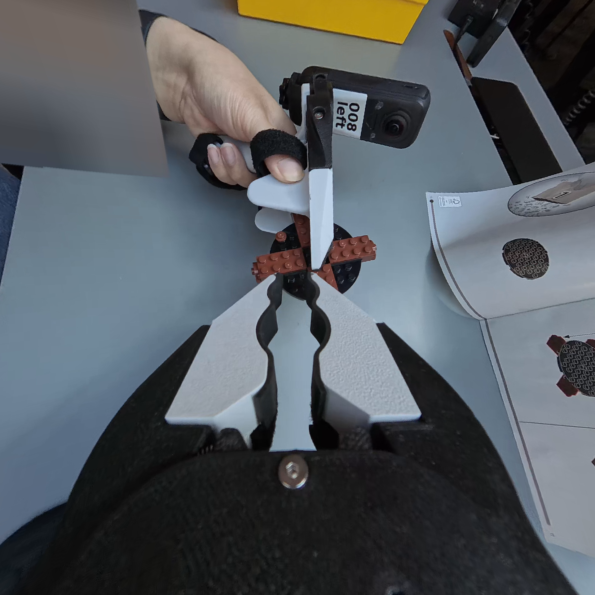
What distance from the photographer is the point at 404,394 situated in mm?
69

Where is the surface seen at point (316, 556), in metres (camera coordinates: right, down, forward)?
(0.003, 0.042, 0.040)

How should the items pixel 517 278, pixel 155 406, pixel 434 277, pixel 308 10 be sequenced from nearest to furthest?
pixel 155 406, pixel 517 278, pixel 434 277, pixel 308 10

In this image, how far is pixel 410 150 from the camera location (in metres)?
0.34

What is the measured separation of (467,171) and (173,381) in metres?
0.44

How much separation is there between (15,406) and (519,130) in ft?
2.29

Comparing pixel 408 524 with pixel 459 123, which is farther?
pixel 459 123

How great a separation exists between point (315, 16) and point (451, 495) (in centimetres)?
54.4

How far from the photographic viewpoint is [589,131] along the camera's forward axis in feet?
6.11

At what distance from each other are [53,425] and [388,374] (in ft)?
0.77

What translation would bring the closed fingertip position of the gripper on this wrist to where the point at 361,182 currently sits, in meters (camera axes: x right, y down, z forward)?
(0.080, -0.127, 0.152)

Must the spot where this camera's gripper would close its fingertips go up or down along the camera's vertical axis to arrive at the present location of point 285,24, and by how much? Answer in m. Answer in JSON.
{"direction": "up", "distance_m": 0.390}

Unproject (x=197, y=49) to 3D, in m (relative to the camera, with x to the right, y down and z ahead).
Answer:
(-0.069, -0.171, 0.172)

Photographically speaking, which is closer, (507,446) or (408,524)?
(408,524)

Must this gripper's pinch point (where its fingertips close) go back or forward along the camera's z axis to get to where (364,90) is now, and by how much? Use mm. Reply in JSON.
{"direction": "forward", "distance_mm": 49}

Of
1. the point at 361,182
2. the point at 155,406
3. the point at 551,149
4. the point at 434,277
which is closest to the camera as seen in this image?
the point at 155,406

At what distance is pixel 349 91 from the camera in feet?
0.67

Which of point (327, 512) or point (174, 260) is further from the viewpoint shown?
point (174, 260)

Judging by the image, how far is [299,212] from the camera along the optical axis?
16.9 cm

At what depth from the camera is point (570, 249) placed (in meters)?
0.21

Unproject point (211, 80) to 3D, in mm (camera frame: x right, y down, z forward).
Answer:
(-59, -149, 171)

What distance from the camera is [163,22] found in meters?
0.17

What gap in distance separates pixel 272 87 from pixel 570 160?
49.1cm

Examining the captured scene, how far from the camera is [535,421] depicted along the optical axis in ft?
0.76

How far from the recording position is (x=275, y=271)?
6.54 inches

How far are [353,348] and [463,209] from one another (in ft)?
1.04

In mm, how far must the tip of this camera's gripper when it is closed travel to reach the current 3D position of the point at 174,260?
138
